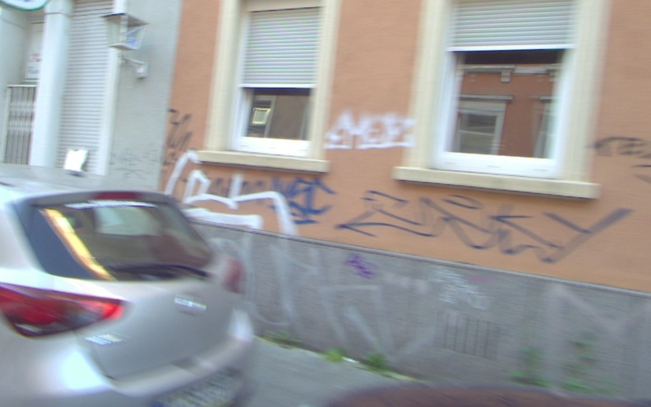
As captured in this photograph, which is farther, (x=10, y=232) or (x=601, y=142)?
(x=601, y=142)

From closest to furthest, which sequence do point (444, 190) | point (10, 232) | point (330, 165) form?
point (10, 232) < point (444, 190) < point (330, 165)

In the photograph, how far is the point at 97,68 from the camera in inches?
282

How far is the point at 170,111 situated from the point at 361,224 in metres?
2.63

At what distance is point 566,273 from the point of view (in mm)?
4704

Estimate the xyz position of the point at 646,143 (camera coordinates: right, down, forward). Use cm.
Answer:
(235, -42, 454)

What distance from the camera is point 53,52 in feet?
23.8

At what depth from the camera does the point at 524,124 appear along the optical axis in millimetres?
9414

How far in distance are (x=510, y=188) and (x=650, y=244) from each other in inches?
40.5

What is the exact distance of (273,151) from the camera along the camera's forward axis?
240 inches

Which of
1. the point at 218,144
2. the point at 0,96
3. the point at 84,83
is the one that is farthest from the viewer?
the point at 0,96

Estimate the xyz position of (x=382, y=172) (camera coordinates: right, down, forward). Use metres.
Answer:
(0.50, -0.27, 5.32)

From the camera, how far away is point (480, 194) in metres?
4.99

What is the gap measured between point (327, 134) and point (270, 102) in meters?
2.26

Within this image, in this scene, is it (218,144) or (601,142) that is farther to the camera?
(218,144)

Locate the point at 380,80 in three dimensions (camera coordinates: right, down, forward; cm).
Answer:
(49, -109, 536)

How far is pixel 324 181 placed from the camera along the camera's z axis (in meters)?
5.54

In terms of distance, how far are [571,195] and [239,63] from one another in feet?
11.7

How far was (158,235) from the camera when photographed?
115 inches

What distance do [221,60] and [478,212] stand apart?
3.09 meters

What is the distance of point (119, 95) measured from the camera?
22.0 feet

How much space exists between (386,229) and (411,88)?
124 centimetres

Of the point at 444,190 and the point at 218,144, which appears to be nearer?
the point at 444,190
